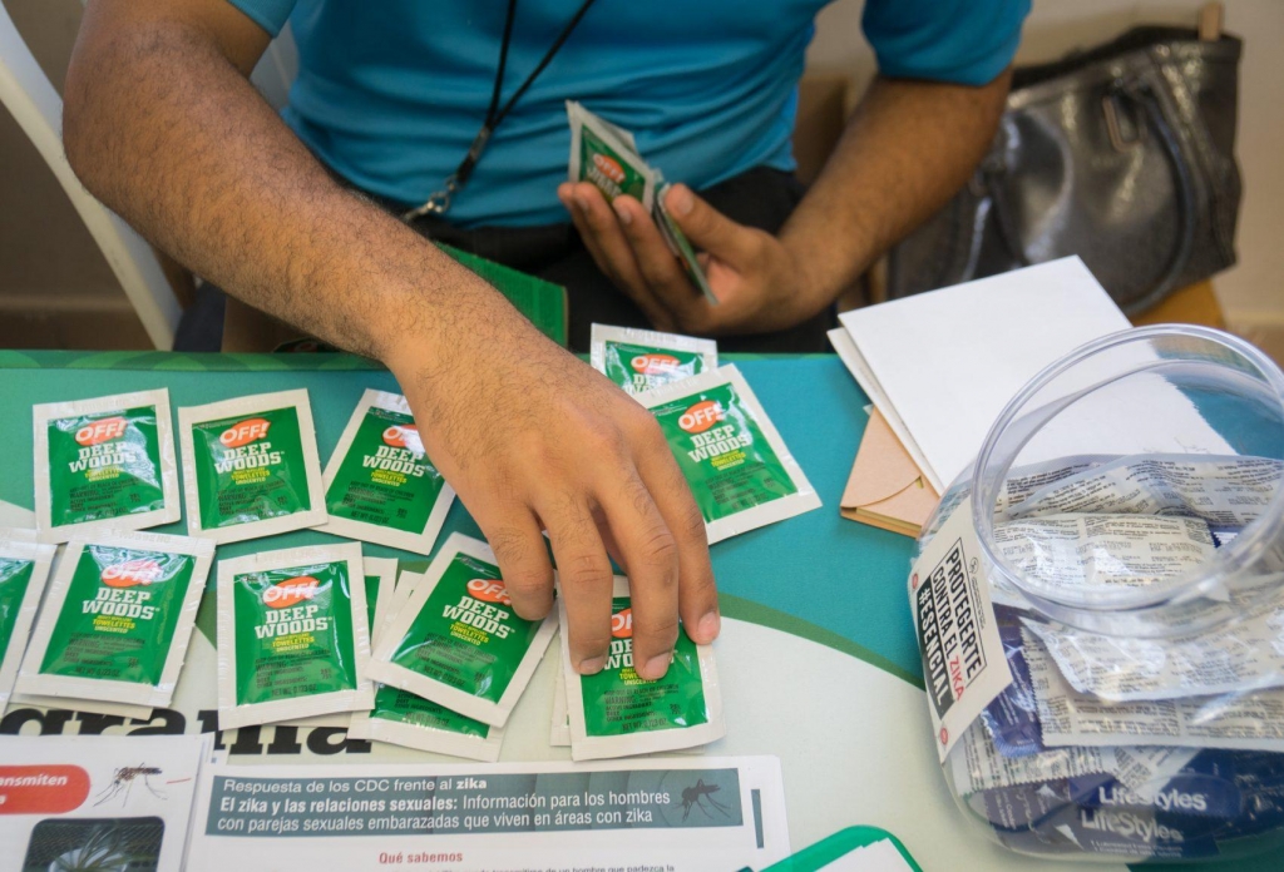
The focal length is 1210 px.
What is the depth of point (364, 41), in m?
0.627
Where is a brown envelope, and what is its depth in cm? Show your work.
Position in the image: (888, 484)
Edges: (870, 410), (904, 535)
Span in the image = sqrt((904 - 870)^2 + (535 - 410)^2) = 130 px
Physical span ≈ 5.8 cm
Depth = focal length * physical span / span in the image = 1210 * 5.8 / 130 = 54.0 cm
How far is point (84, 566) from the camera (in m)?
0.491
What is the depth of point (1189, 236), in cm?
103.6
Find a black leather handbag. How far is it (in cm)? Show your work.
Position in the image: (1101, 173)
Edges: (888, 291), (1236, 92)
Span in the image = sqrt((1236 - 888)^2 + (291 - 92)^2) = 401 px
Physical span ≈ 34.8 cm
Depth = focal length * physical span / span in the image = 1210 * 34.8 / 401 = 105.0 cm
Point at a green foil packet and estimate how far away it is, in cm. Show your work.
Position in the image: (418, 709)
Edges: (366, 560), (450, 756)
Span in the image = sqrt((450 - 366)^2 + (756 - 560)^2) = 213 px
Physical span ≈ 8.2 cm
Depth = focal length * physical span / span in the image = 1210 * 8.2 / 213 = 46.6 cm
